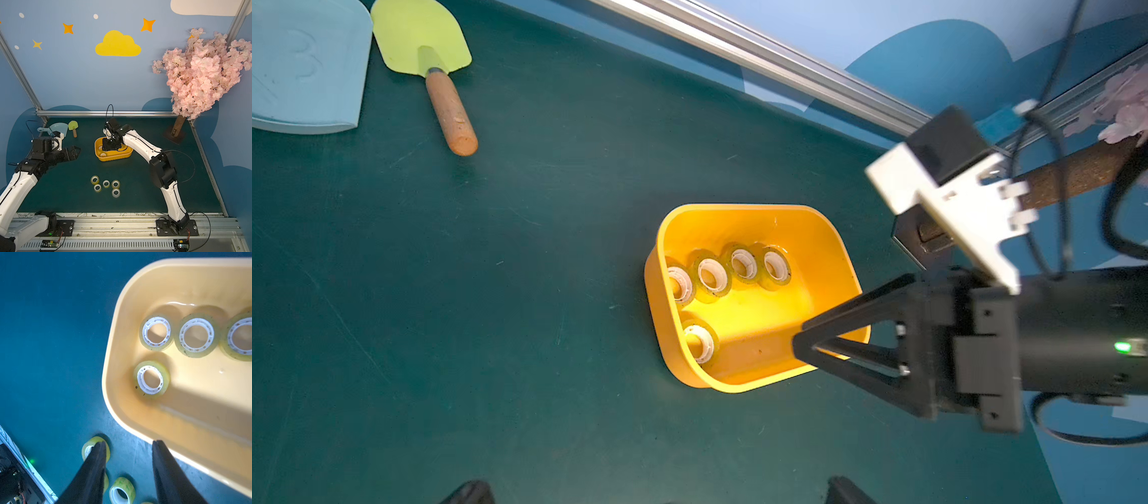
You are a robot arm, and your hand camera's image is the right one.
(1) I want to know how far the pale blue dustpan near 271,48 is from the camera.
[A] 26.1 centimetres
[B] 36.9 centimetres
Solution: A
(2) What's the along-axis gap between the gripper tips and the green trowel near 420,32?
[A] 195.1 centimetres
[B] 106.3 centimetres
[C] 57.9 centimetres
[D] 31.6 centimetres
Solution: D
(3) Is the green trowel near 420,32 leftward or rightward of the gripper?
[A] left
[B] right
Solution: A
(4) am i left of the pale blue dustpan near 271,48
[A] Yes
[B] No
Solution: B
